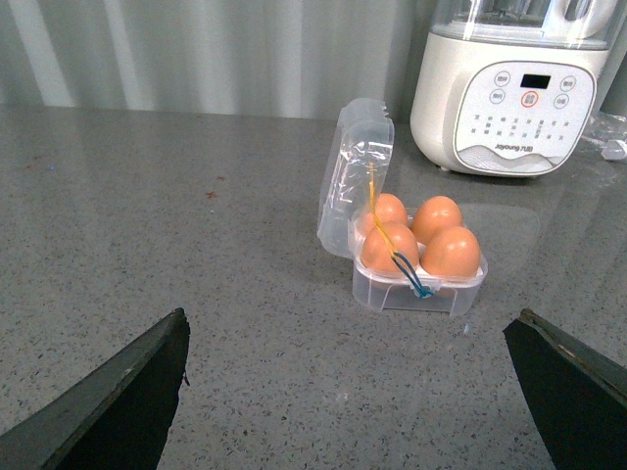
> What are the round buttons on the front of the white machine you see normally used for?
Controlling the machine's settings
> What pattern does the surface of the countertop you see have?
The dark grey countertop is covered in fine speckles.
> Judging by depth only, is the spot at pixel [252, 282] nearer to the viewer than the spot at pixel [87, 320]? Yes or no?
no
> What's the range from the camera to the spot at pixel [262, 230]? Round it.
The spot at pixel [262, 230] sits about 39cm away.
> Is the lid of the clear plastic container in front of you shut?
No, the lid of the clear plastic container is open.
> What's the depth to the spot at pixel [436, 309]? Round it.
It's roughly 30cm from the lens.
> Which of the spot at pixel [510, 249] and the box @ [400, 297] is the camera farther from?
The spot at pixel [510, 249] is the farther one.
